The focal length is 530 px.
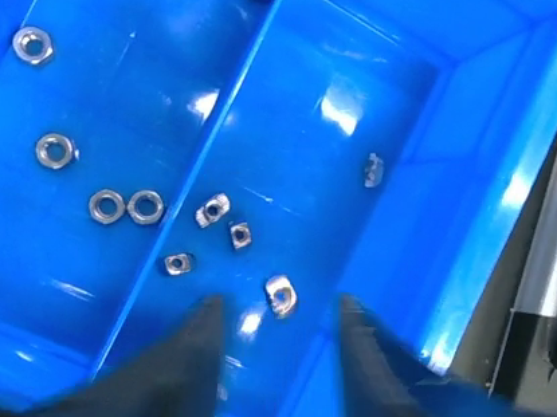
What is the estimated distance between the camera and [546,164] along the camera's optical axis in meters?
0.278

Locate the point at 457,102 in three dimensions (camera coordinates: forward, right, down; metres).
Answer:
(0.213, 0.071, -0.042)

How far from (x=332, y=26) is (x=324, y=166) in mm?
60

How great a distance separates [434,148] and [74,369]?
0.161 meters

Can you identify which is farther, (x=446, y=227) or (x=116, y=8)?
(x=116, y=8)

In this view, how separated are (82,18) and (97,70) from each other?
0.021 meters

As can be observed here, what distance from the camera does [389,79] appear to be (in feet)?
0.778

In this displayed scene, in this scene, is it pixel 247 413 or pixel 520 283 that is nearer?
pixel 247 413

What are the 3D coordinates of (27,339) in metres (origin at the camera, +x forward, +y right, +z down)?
(0.194, -0.095, 0.050)

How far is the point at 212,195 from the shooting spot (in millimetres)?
219

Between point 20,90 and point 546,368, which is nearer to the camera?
point 20,90

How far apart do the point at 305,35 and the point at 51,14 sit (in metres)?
0.102

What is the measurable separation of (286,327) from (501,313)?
0.397 ft

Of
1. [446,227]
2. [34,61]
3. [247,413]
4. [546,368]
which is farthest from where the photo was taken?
[546,368]

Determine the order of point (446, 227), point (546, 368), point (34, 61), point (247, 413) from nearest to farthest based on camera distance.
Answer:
1. point (446, 227)
2. point (34, 61)
3. point (247, 413)
4. point (546, 368)

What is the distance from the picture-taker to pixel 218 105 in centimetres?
21.3

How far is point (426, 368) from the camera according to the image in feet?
0.299

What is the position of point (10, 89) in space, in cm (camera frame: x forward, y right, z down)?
(20.1, -10.3, -4.6)

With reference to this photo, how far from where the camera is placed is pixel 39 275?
0.203 metres

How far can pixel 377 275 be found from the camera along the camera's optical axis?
8.04 inches

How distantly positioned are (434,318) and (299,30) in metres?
0.134

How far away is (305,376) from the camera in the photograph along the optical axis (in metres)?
0.219

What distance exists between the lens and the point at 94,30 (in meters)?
0.209
